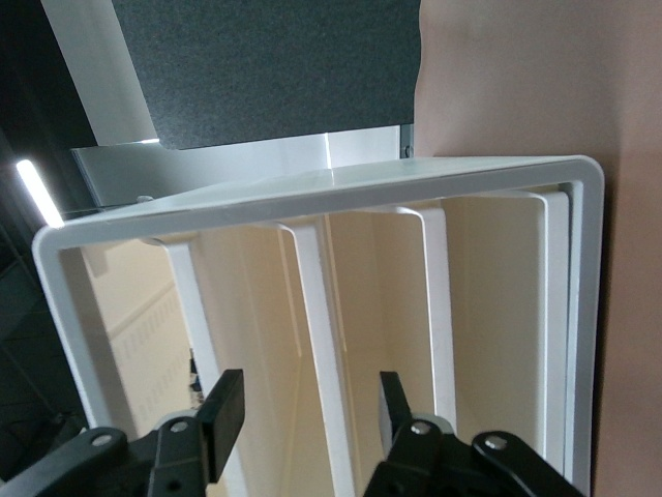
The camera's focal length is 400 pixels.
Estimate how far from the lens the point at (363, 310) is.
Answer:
567 mm
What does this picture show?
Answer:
A tilted view of a white unit with open compartments, with two black gripper fingers in front of it and a dark grey panel behind.
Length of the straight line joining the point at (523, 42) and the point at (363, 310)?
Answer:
381 mm
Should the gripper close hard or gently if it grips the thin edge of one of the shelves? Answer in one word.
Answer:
Gently
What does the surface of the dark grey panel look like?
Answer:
Finely speckled, like felt
